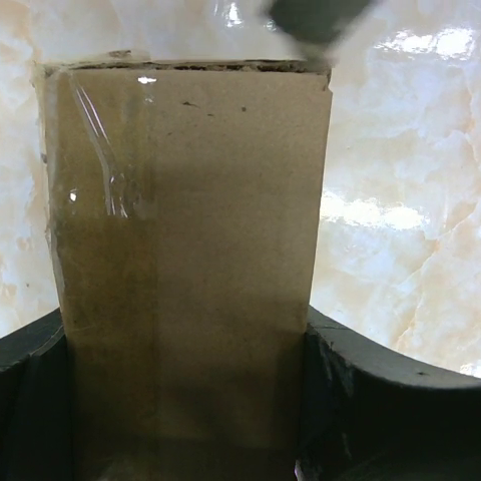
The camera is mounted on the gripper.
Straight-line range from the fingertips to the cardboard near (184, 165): 7.6 centimetres.
